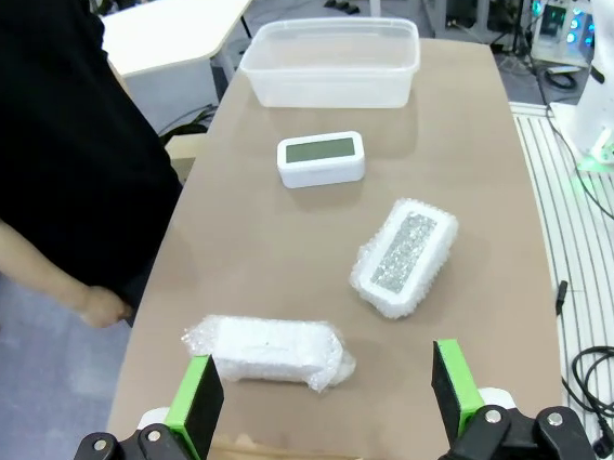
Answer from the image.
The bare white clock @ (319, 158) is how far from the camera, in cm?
60.3
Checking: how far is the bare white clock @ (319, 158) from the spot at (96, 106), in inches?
15.0
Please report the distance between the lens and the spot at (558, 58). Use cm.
204.6
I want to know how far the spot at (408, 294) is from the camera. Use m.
0.446
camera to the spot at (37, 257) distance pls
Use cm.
56.7
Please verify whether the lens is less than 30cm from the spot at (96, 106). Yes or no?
No.
